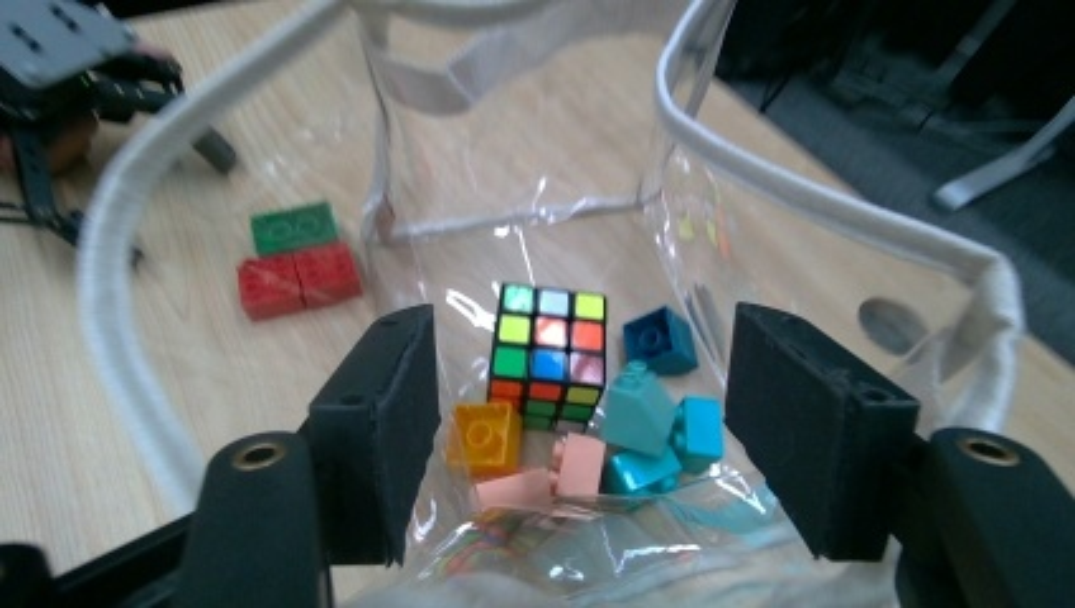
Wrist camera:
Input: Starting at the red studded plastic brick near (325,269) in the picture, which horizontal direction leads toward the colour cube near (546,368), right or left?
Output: right
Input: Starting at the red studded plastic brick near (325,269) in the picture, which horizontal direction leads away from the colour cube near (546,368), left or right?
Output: left
